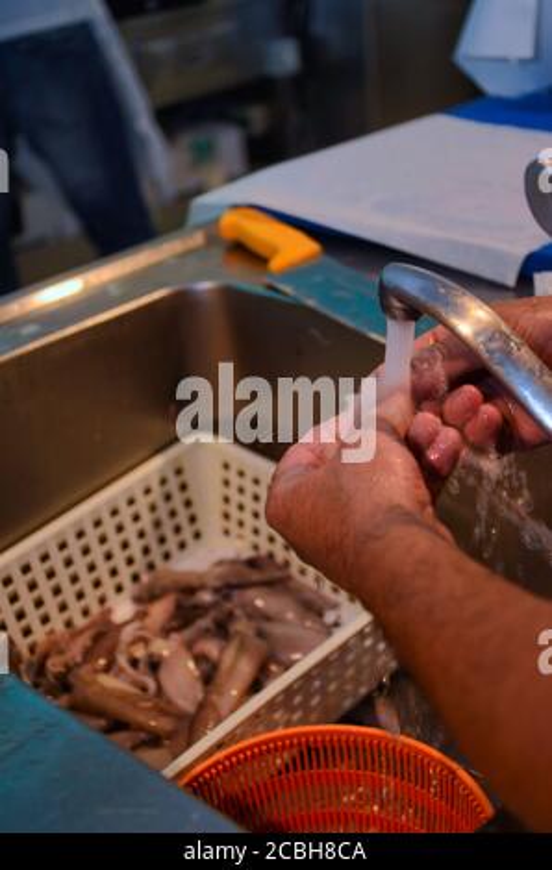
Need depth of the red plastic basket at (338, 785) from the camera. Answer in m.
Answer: 1.30
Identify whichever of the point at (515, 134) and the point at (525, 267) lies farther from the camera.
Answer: point at (515, 134)
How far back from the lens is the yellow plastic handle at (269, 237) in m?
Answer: 1.67
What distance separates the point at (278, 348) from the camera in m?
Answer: 1.65
